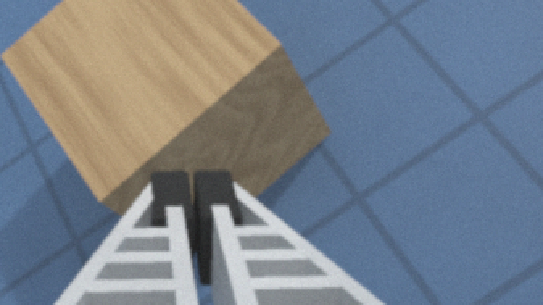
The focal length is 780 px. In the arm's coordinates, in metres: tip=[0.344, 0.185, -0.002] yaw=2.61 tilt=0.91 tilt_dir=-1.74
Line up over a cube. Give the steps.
Cube: at (163, 78)
Spot straight below the gripper: (267, 265)
Offset right in the picture ≈ -0.006 m
Offset up in the picture ≈ 0.029 m
Picture right, in the arm's axes = (cos(yaw), sin(yaw)) = (cos(2.61), sin(2.61)) = (-0.862, 0.507)
Picture up, in the arm's axes = (-sin(yaw), cos(yaw)) = (-0.507, -0.862)
Move = offset right · picture right + offset up · picture up = -0.006 · (-0.862, 0.507) + 0.029 · (-0.507, -0.862) = (-0.010, -0.028) m
Target = tip + move = (0.344, 0.185) + (-0.010, -0.028) = (0.334, 0.157) m
Length of the move = √((-0.010)² + (-0.028)²) = 0.030 m
Lined up before the move (within 0.02 m)? 0.030 ≥ 0.02, so no
